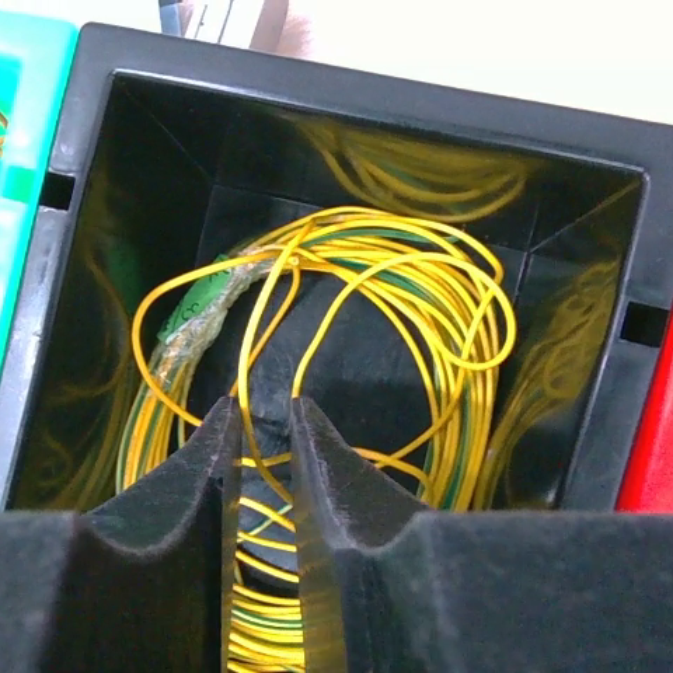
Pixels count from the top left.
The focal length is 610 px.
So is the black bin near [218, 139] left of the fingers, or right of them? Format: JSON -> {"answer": "left"}
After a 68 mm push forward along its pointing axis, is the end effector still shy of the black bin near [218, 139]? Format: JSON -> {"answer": false}
